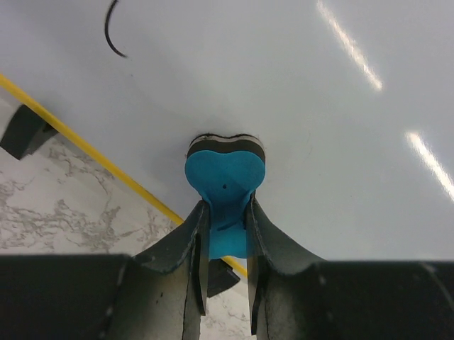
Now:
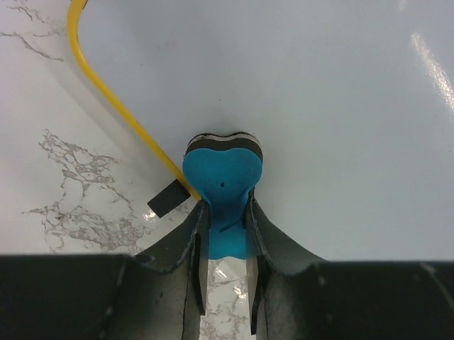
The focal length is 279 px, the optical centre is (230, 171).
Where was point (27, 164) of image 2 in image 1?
out of view
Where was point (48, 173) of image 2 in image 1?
out of view
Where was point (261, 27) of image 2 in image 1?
out of view
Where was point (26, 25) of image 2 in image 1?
out of view
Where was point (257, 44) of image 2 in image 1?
out of view
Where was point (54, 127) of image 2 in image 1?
out of view
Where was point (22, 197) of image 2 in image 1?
out of view
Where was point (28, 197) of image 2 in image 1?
out of view
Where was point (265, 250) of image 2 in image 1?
on the gripper
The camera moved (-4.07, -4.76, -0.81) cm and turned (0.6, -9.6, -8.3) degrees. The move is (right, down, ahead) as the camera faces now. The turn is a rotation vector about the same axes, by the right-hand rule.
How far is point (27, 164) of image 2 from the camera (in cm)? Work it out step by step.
Match in image 1: out of view, so can't triangulate
Estimated depth ≈ 17.7 cm
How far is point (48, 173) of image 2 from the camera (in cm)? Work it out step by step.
Match in image 1: out of view, so can't triangulate
Estimated depth ≈ 18.0 cm
